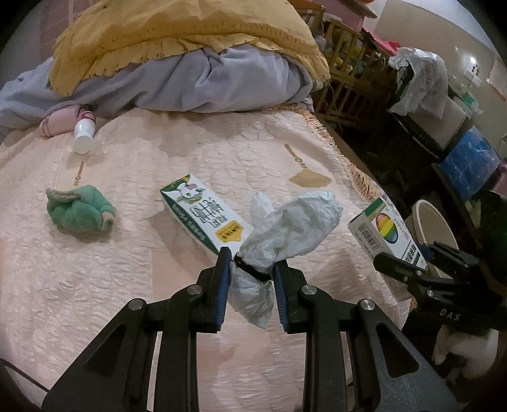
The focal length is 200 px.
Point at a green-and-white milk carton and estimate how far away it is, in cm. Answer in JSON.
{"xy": [203, 215], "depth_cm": 19.4}
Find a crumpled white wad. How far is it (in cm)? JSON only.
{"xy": [295, 222], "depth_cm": 9.5}
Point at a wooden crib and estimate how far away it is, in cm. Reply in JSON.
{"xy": [352, 63], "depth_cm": 76.0}
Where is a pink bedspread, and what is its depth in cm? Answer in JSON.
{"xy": [158, 285], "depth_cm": 17.6}
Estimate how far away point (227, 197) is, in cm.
26.0
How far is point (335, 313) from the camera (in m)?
0.06
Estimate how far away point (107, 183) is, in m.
0.24
